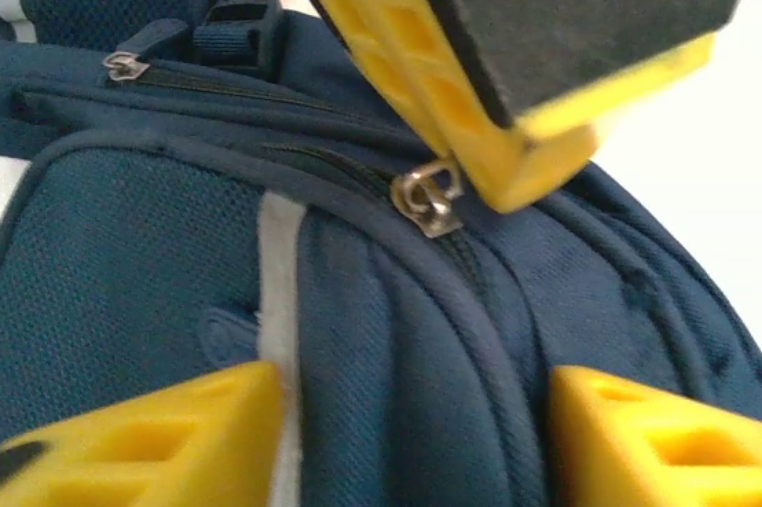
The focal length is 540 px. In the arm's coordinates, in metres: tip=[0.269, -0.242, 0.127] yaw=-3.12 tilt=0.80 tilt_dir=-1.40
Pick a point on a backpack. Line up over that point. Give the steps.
Backpack: pixel (223, 205)
Where the gripper would land: (416, 392)
Error right in the picture ≈ -0.032 m
Error up in the picture ≈ 0.031 m
Picture right, in the arm's axes = (cos(yaw), sin(yaw)) = (cos(-3.12), sin(-3.12)) = (-1.000, -0.022)
Picture up, in the arm's axes = (-sin(yaw), cos(yaw)) = (0.022, -1.000)
Move = error right × picture right + error up × picture up = -0.032 × (-1.000, -0.022) + 0.031 × (0.022, -1.000) = (0.033, -0.030) m
New position = tip + move = (0.269, -0.242) + (0.033, -0.030) = (0.302, -0.272) m
Length of the move = √(0.033² + (-0.030)²) = 0.045 m
Lined up to begin with (within 0.02 m)? 0.045 ≥ 0.02, so no
